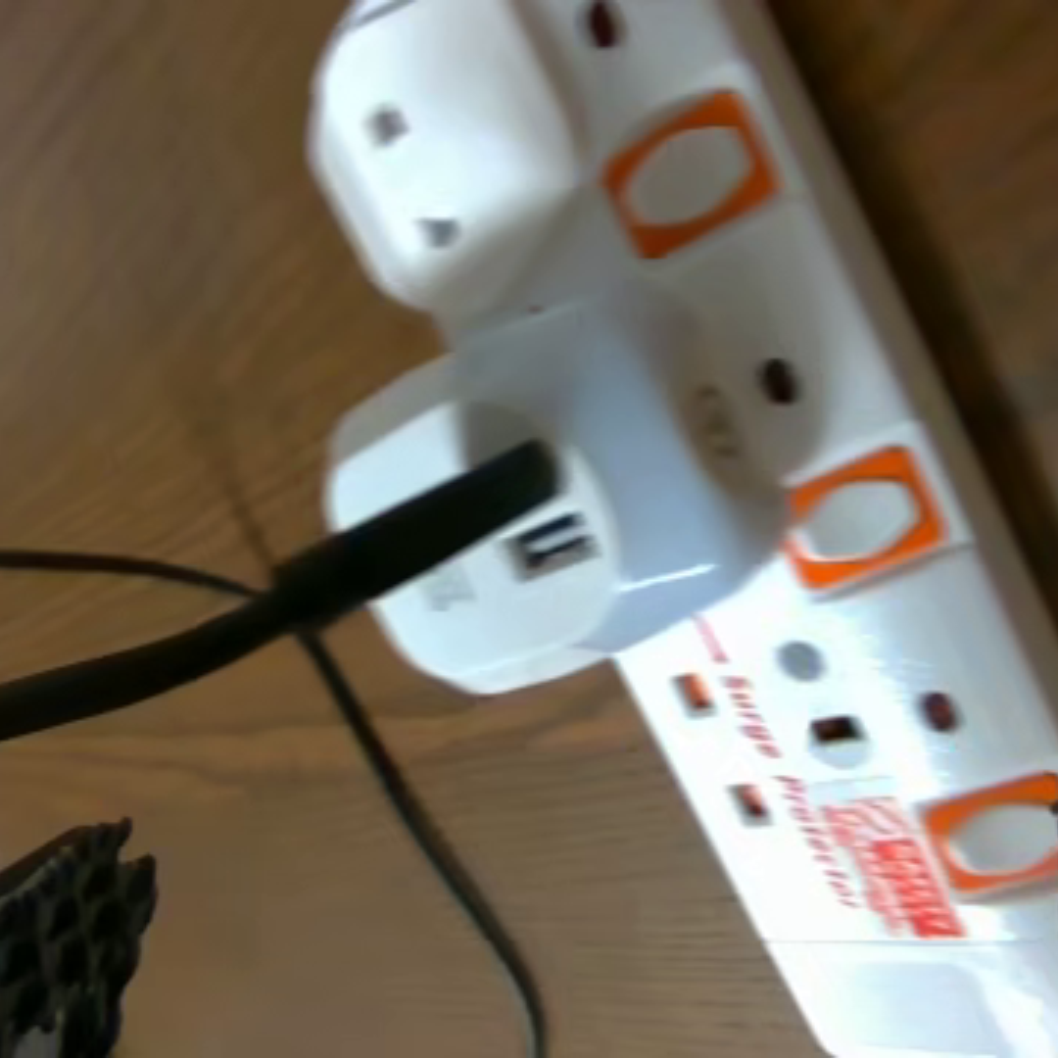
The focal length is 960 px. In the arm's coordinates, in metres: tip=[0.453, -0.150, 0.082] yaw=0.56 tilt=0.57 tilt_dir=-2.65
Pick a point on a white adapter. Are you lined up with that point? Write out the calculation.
White adapter: at (653, 533)
Where the gripper would land: (799, 612)
Offset right in the image ≈ -0.008 m
Offset up in the image ≈ 0.023 m
Image right, in the arm's axes = (cos(yaw), sin(yaw)) = (cos(0.56), sin(0.56)) = (0.847, 0.531)
Image up, in the arm's axes = (-sin(yaw), cos(yaw)) = (-0.531, 0.847)
Move = offset right · image right + offset up · image up = -0.008 · (0.847, 0.531) + 0.023 · (-0.531, 0.847) = (-0.019, 0.015) m
New position = tip + move = (0.453, -0.150) + (-0.019, 0.015) = (0.434, -0.135) m
Length of the move = √((-0.019)² + 0.015²) = 0.024 m
Lined up (within 0.02 m)? 0.024 ≥ 0.02, so no
